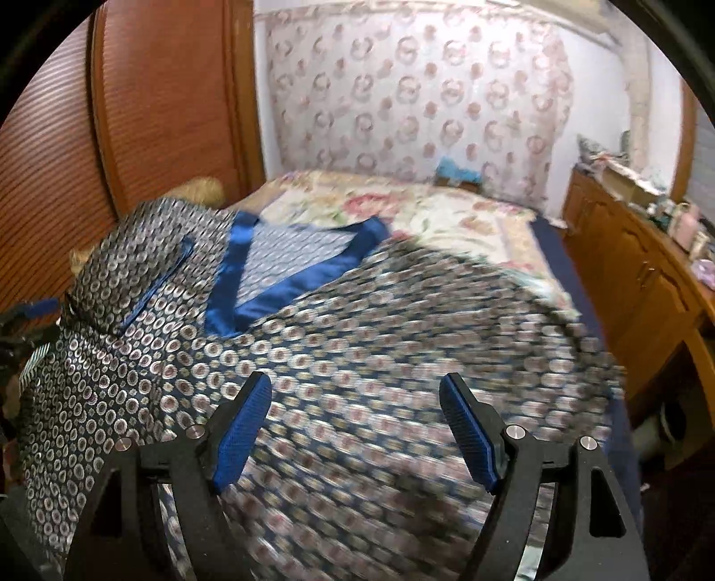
Need depth of the spot at 355,79 from the camera. Answer: 1.55 m
Is the spot at 441,493 or the spot at 301,115 the nearer one? Answer: the spot at 441,493
What is the depth value of the spot at 542,159? Answer: 1.50 m
What is the distance between the camera and the spot at 393,94? Answer: 1.58 m
